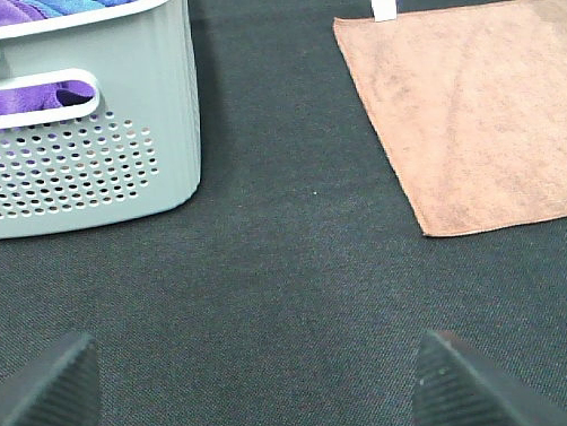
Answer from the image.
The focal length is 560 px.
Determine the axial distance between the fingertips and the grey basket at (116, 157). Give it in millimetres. 303 millimetres ahead.
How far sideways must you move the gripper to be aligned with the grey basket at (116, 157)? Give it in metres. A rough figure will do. 0.10 metres to the left or so.
